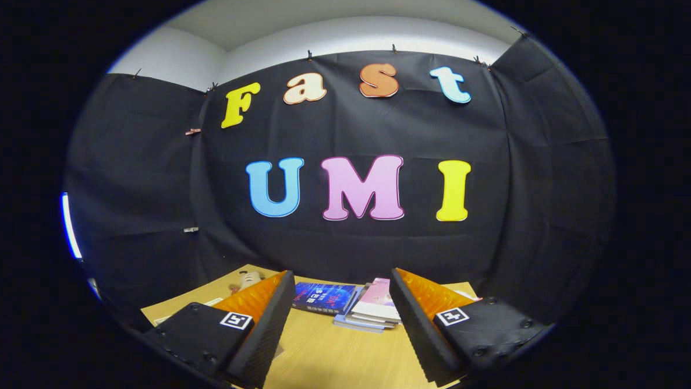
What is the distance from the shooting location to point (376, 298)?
20.12 inches

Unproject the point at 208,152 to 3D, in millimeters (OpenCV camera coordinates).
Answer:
(-925, -332, 1027)

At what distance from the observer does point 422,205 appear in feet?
2.56

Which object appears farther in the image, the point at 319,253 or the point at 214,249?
the point at 214,249

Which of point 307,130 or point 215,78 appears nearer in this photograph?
point 307,130

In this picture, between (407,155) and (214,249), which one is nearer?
(407,155)

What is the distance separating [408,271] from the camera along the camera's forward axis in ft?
2.62

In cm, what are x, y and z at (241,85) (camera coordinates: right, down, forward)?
(-72.0, -87.6, 97.2)

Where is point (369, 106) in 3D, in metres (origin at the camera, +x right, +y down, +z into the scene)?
(0.114, -0.475, 0.811)

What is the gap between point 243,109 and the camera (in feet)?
3.12

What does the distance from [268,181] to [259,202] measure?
138mm

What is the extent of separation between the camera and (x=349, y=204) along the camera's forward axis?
0.84 metres

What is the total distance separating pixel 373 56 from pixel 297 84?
475 mm

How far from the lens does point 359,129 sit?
2.694 feet

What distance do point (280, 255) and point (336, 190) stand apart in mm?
510

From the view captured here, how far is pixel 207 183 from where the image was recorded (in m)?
1.03

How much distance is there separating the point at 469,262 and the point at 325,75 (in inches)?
53.03

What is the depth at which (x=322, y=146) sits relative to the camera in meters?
0.86

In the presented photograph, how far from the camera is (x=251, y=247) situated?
0.99 metres

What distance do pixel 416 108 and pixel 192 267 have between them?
1.69 meters

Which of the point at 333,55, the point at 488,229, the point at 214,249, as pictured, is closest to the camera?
the point at 488,229

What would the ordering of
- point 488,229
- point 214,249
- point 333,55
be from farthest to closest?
1. point 214,249
2. point 333,55
3. point 488,229

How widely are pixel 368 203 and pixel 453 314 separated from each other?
763mm
